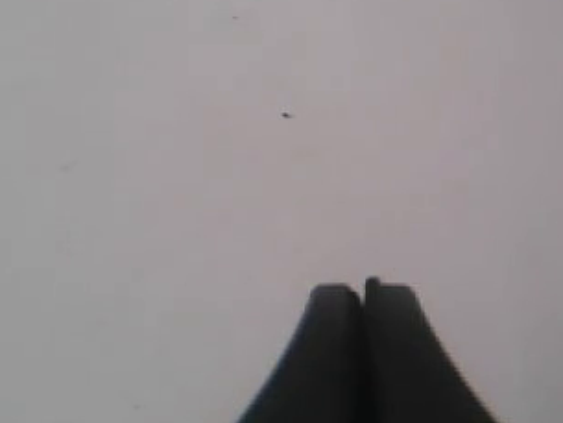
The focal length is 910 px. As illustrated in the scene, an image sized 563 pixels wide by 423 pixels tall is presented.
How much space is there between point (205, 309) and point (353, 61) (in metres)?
0.112

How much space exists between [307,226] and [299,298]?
0.095 ft

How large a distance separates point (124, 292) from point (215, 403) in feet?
0.152

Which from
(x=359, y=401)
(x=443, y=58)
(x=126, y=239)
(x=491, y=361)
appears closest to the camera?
(x=359, y=401)

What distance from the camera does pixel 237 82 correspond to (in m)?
0.329

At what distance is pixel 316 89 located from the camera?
1.057ft

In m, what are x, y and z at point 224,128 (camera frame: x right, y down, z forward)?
(-0.020, -0.029, 0.316)

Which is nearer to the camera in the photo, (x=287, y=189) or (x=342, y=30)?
(x=287, y=189)

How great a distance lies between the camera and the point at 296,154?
305 mm

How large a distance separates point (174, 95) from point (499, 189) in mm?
121

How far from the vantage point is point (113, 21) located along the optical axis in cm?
35.6

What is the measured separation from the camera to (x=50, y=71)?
0.342 metres

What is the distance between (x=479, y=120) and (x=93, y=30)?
0.155 meters

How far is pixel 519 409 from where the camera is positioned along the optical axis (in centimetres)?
24.1

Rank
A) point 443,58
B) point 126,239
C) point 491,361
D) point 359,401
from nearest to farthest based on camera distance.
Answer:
1. point 359,401
2. point 491,361
3. point 126,239
4. point 443,58

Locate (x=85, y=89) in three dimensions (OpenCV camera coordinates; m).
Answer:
(-0.071, -0.045, 0.335)

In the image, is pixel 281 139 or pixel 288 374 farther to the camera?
pixel 281 139

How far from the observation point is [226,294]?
273 mm

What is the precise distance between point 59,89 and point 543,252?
0.596ft

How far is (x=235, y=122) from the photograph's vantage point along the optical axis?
31.7cm

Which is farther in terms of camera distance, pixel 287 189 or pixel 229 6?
pixel 229 6

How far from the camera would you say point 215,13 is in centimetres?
35.3

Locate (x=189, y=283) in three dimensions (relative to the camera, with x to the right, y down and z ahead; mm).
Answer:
(-27, 21, 277)
